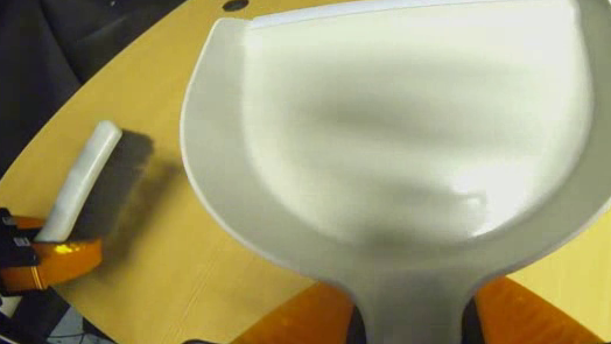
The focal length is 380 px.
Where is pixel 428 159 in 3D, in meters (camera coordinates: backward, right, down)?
(-0.154, 0.053, -0.006)

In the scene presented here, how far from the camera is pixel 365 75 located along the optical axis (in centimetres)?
16.8

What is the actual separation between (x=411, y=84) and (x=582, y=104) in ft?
0.260

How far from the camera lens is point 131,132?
1.585ft

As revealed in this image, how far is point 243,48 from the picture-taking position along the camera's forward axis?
192mm

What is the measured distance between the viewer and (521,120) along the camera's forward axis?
137 millimetres

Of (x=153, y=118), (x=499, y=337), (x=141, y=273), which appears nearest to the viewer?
(x=499, y=337)

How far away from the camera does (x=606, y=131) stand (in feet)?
0.357

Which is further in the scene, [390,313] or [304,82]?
[304,82]

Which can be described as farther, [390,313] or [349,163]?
[349,163]

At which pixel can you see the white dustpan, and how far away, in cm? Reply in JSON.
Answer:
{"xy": [413, 114], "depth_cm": 15.8}

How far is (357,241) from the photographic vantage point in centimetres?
15.8

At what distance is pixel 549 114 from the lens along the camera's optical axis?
0.432 ft

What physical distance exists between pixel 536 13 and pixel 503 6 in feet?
0.057

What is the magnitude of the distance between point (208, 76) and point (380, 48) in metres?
0.087

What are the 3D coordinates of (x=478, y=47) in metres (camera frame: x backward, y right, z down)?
(-0.146, 0.077, -0.063)

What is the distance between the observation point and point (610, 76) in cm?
11.0

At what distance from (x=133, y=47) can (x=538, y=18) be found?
0.680 meters
